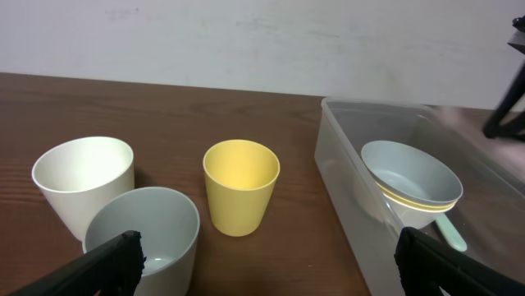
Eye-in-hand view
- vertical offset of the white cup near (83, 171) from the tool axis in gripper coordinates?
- 6.5 cm down.
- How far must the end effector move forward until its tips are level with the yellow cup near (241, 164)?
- Approx. 19.2 cm.
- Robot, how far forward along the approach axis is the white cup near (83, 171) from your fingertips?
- Approx. 15.7 cm.
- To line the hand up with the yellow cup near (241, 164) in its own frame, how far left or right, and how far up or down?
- 2.6 cm to the left; 7.7 cm down.
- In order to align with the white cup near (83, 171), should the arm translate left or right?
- Left.
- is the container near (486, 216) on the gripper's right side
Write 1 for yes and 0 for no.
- 1
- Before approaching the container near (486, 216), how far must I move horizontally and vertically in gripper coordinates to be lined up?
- 26.1 cm to the right; 13.5 cm down.
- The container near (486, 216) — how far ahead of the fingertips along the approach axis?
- Approx. 17.3 cm.
